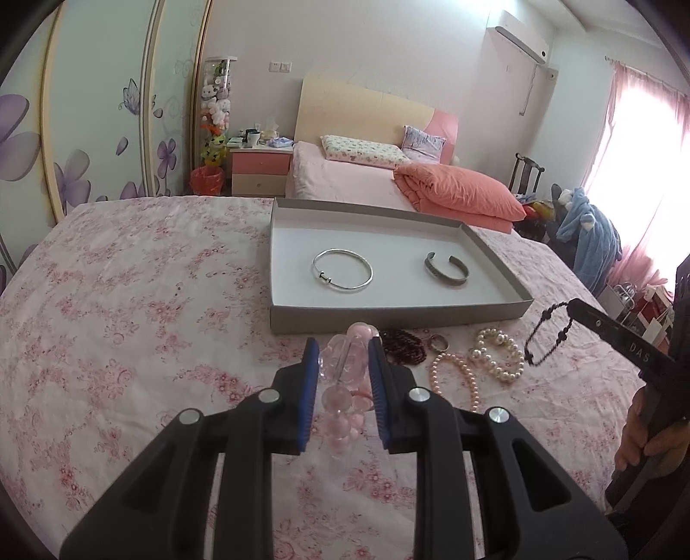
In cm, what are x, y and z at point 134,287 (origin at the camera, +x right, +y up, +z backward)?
(-22.4, -0.7, -21.8)

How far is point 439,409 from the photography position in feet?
0.214

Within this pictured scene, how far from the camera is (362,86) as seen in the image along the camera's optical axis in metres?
1.795

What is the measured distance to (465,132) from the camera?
2.205 m

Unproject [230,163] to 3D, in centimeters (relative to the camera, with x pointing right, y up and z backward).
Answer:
(-89.0, 92.0, -178.9)

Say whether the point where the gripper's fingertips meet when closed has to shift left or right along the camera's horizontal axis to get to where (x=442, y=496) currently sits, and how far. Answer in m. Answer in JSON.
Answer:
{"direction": "right", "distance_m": 0.021}

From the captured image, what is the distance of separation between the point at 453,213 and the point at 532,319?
1.074 metres

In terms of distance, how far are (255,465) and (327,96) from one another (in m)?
2.296

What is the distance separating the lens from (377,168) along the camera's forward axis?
5.769 feet

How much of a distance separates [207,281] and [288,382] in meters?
0.213

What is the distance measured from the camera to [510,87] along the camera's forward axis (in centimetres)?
185.7

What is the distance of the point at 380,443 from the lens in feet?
0.541

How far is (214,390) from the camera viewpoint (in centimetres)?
16.8

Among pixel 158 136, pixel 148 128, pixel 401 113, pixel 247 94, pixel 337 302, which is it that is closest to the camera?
pixel 337 302

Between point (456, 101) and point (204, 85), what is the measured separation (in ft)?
7.342

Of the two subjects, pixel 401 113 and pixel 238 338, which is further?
pixel 401 113

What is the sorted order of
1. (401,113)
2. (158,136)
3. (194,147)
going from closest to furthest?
(158,136) < (194,147) < (401,113)

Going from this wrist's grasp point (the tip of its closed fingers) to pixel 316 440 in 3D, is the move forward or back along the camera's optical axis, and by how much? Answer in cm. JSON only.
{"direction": "forward", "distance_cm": 2.9}

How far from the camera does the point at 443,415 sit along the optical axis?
6.3cm

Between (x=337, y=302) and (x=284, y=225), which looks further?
(x=284, y=225)

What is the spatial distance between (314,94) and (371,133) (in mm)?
605

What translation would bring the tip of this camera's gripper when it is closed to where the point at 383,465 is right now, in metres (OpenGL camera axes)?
(0.028, -0.094, -0.021)

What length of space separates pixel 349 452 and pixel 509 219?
5.206 ft

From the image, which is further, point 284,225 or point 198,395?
point 284,225

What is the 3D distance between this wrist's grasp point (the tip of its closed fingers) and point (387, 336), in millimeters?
118

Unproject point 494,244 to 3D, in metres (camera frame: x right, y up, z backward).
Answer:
(0.317, 0.078, -0.490)

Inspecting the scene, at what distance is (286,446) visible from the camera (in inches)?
2.39
